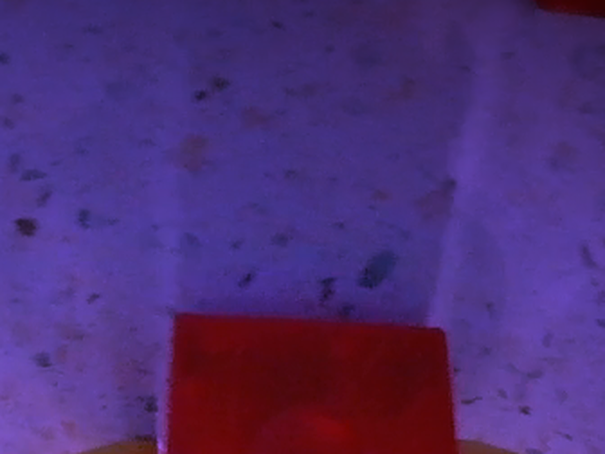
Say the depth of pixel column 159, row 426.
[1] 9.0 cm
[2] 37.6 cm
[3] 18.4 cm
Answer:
1
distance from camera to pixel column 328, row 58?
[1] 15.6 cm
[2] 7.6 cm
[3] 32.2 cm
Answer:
2
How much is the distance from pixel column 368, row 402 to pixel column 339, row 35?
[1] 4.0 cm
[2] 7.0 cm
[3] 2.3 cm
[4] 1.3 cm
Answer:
1
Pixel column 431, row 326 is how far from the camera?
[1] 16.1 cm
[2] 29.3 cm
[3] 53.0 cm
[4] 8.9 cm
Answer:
4
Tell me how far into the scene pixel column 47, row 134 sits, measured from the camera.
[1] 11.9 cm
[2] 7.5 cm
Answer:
2
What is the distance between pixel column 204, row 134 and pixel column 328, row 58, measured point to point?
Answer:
1.6 cm.
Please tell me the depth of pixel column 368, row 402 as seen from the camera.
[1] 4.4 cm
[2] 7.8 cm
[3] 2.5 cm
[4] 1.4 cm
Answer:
2
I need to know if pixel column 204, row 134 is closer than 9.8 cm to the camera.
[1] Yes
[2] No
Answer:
1
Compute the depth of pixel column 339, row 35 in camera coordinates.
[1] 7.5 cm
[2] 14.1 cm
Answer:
1
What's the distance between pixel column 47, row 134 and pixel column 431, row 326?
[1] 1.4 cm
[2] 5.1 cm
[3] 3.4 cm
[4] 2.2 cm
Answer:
2
